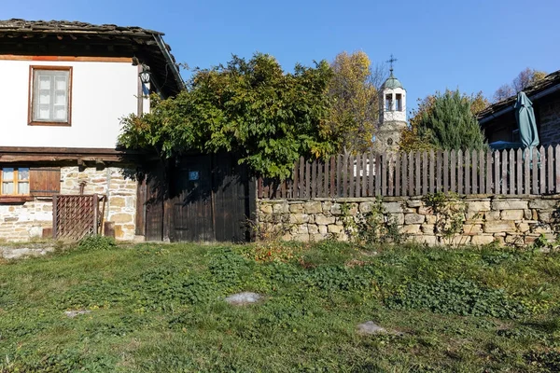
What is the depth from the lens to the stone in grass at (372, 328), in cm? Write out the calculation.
Opposite edges: (357, 329), (386, 329)
Physical span parallel to the image plane: about 32.3 cm
Apparent span = 386 - 357 = 29 px
Focal length: about 410 px
Distance from the camera = focal length * physical span / apparent span = 410 * 32.3 / 29 = 456.7 cm
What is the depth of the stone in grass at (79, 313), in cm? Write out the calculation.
Opposite edges: (63, 312), (91, 311)
Physical span parallel to the image plane: about 36.6 cm
Apparent span = sqrt((91 - 63)^2 + (312 - 311)^2) = 28 px
Distance from the camera = focal length * physical span / apparent span = 410 * 36.6 / 28 = 535.9 cm
